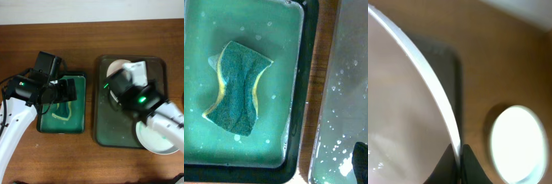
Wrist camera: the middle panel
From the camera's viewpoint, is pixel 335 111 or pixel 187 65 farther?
pixel 335 111

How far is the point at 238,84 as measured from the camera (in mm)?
253

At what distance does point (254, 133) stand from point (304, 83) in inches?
4.23

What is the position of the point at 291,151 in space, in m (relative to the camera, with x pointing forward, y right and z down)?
(0.286, 0.022, 0.091)

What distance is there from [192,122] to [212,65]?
8.8 centimetres

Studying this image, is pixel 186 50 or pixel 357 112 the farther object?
pixel 357 112

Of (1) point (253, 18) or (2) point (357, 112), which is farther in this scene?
(2) point (357, 112)

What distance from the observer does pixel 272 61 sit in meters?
0.267

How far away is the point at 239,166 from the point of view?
28.1cm

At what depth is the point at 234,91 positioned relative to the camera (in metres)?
0.253

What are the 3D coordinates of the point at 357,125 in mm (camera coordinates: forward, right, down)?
(325, 138, 57)

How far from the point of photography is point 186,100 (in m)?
0.257

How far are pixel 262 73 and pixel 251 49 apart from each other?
3.9 cm

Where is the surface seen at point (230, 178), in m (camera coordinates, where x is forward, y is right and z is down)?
(0.270, -0.067, 0.128)

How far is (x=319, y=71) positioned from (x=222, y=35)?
159 mm

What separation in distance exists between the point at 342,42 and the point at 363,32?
0.044m

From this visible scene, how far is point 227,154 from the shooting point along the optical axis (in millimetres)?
276

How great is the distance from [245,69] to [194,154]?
5.78 inches

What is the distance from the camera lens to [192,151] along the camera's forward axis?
265 millimetres

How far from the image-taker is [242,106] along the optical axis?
257 mm

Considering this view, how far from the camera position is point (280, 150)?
0.962 ft
